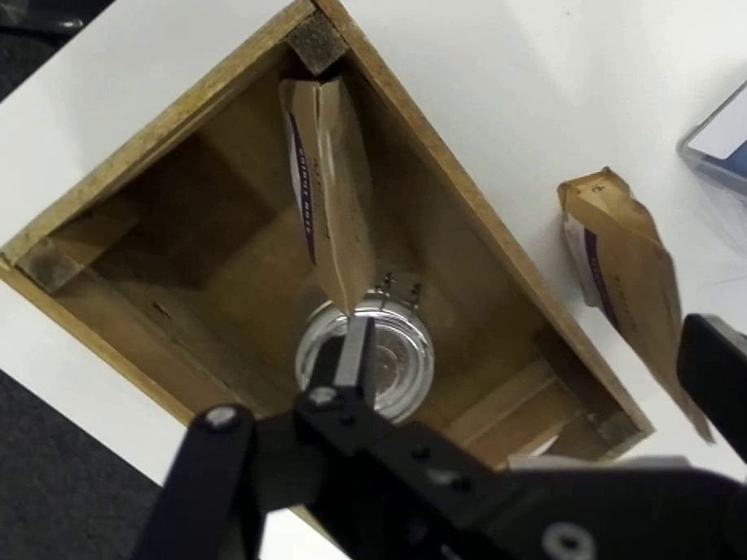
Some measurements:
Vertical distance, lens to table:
43.6 cm
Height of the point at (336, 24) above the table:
14.3 cm
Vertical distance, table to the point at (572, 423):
9.4 cm
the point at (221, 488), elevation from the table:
36.1 cm
